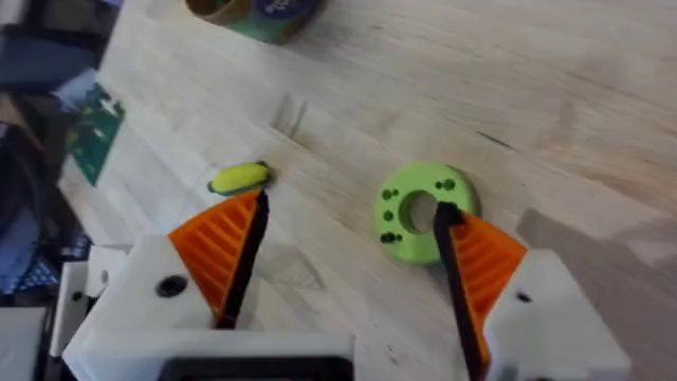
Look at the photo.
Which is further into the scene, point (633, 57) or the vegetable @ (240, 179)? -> vegetable @ (240, 179)
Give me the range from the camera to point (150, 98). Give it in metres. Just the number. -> 0.654
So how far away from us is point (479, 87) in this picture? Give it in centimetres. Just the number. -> 32.5
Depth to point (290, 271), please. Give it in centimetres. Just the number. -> 42.5
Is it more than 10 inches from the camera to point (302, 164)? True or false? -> True.
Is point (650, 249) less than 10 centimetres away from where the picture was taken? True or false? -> False.
